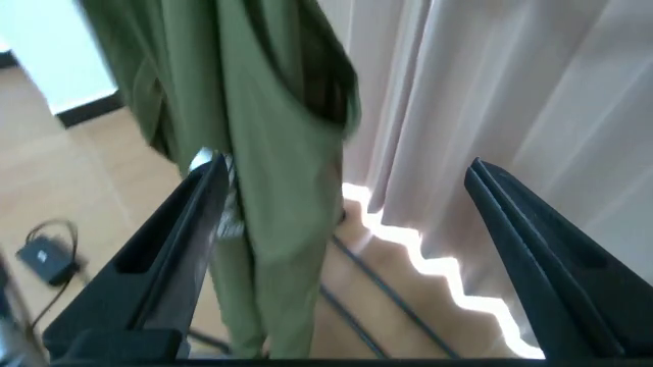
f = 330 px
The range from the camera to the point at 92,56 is 141.5 cm.
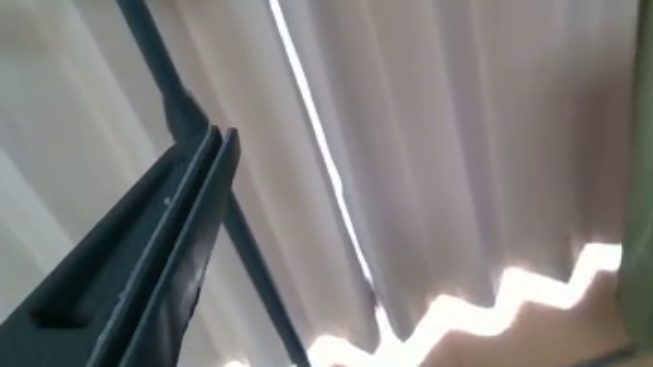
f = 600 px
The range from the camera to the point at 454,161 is 88.0 cm.
